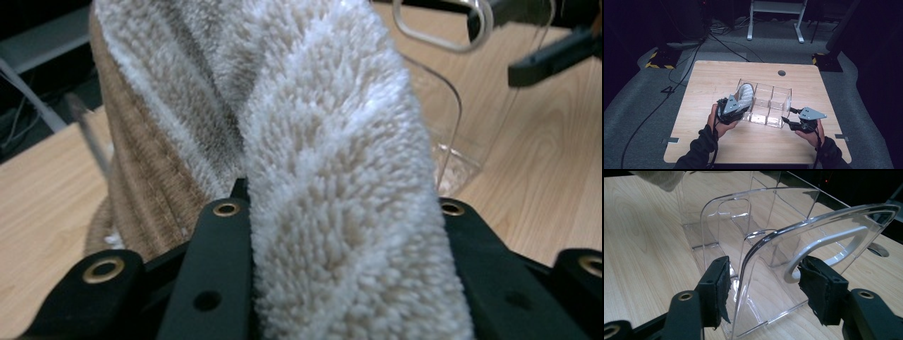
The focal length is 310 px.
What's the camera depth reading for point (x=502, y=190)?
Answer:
25.5 cm
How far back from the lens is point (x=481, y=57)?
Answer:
39.3 cm
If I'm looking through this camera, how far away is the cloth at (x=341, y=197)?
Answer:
6.3 cm
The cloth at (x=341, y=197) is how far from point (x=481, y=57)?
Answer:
42.8 cm
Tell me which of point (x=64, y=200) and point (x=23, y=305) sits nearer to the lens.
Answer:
Point (x=23, y=305)
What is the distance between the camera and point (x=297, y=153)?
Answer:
6.9 cm
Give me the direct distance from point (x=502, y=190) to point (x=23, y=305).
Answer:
39.2 cm
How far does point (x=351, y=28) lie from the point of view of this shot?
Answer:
7.3 cm
